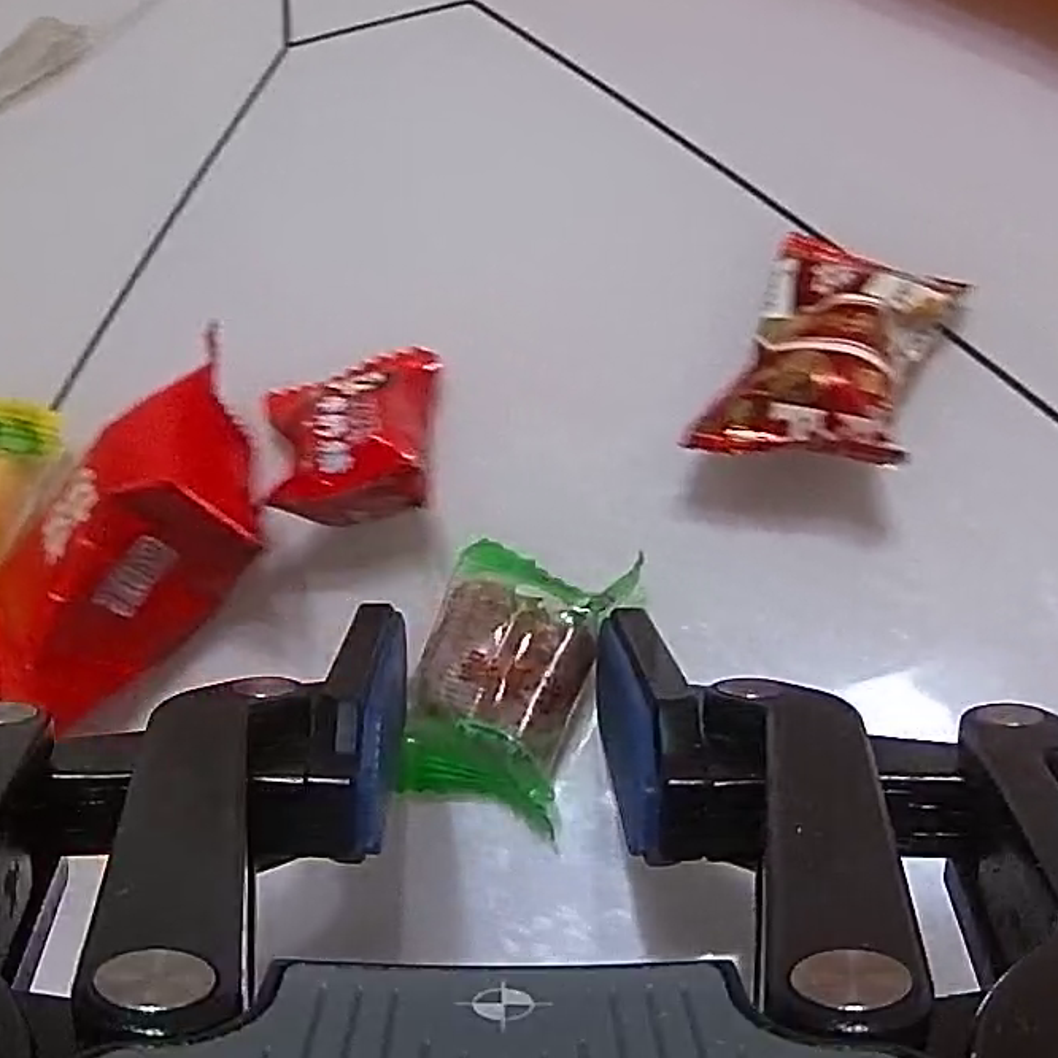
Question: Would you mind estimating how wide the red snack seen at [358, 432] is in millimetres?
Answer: 23 mm.

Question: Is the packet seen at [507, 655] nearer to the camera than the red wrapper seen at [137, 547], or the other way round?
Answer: The packet.

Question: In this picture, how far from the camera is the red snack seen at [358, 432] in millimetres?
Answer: 184 mm.

